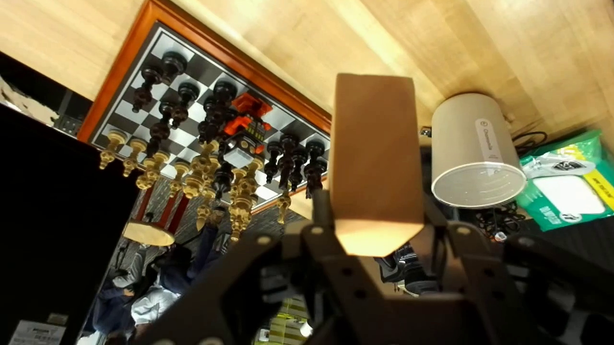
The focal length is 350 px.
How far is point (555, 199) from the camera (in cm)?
55.7
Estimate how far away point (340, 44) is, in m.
0.410
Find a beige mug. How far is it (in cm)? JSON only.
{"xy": [466, 125], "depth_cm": 42.1}
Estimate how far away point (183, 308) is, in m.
0.086
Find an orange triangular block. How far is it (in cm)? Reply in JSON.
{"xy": [377, 143], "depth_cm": 15.6}
